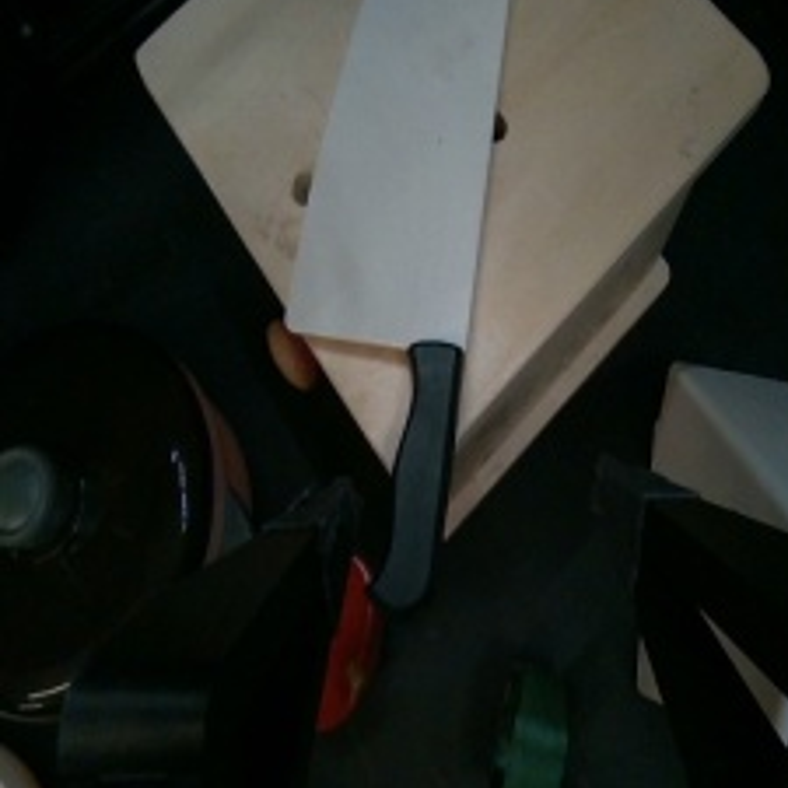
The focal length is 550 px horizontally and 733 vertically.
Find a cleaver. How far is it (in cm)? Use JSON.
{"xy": [415, 250], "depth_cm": 15.1}
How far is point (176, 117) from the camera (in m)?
0.171
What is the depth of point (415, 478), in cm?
13.5
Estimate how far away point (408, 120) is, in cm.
16.2
